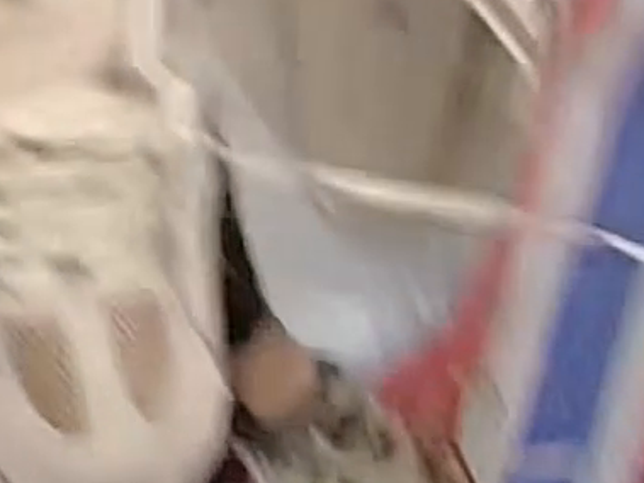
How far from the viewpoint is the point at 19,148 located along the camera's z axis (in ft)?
1.243

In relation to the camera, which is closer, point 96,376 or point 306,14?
point 96,376

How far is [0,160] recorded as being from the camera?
14.98 inches

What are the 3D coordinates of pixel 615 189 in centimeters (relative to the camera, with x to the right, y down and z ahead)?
(20.7, -3.5, 86.6)

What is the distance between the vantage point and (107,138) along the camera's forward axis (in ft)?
1.273

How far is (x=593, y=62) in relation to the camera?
85.5 centimetres

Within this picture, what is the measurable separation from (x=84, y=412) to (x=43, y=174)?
0.088 meters

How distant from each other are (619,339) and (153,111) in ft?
1.763

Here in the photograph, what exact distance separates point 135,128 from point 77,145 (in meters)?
0.026

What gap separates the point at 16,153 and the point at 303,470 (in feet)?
1.387

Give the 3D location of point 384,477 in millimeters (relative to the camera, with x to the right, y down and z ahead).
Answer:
(43, 174, 812)

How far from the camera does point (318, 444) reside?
79.1 cm

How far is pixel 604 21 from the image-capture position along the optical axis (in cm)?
85.0

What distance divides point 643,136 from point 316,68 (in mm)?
383

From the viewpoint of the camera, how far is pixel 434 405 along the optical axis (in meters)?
0.826

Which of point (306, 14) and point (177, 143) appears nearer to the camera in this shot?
point (177, 143)

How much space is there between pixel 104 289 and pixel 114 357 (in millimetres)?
25

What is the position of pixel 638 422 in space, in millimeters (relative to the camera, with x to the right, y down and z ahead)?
(228, 138, 869)

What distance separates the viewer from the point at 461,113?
0.552 m

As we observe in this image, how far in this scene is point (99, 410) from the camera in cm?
38.3
